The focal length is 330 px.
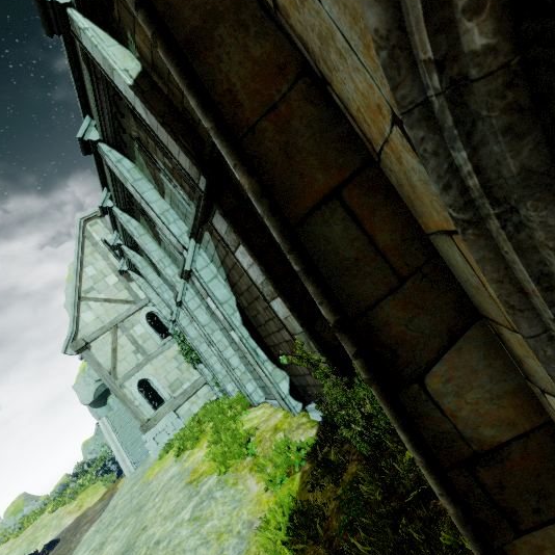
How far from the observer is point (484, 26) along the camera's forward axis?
0.53 m

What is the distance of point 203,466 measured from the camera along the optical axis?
392 inches

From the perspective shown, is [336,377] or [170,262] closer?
[336,377]

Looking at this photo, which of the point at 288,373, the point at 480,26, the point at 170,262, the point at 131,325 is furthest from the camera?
the point at 131,325

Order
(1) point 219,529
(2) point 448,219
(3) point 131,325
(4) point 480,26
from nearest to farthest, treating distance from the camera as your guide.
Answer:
(4) point 480,26, (2) point 448,219, (1) point 219,529, (3) point 131,325

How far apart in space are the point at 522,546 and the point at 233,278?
7.36 metres

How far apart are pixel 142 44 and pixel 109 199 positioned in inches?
312

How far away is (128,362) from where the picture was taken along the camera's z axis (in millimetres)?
18591

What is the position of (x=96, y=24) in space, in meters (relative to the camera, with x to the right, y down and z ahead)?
(-3.25, -4.54, 6.21)

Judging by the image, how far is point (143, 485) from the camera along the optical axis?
15054mm

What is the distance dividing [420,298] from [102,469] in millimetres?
32480

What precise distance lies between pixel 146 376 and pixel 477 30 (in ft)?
67.2

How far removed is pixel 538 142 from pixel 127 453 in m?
25.9

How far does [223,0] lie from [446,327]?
6.50ft

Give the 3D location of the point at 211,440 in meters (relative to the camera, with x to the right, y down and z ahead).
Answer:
(-2.22, 5.56, 11.32)

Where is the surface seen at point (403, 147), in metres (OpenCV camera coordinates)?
(0.45, -0.46, 1.18)

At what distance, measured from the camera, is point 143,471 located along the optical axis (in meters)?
18.0

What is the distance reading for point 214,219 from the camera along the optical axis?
621cm

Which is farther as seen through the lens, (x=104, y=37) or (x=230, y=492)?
(x=230, y=492)

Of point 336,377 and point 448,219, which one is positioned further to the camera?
point 336,377

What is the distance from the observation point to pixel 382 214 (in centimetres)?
166

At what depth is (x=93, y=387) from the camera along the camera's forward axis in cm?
3160

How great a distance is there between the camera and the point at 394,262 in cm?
169
